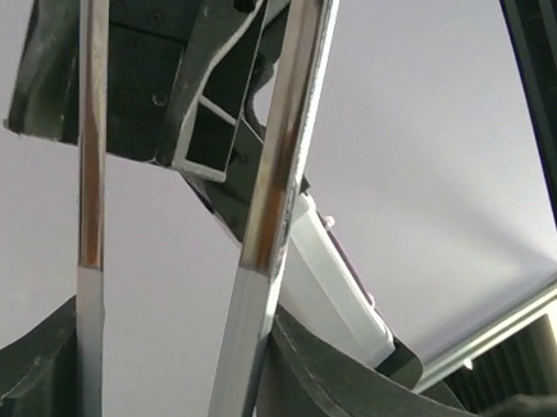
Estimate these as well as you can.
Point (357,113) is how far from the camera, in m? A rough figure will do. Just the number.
0.80
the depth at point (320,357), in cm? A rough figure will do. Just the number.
10
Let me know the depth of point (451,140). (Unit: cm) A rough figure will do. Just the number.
88
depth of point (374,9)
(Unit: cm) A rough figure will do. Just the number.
78
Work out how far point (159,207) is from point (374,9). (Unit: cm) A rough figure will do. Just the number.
40
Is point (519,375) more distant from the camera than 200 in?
no
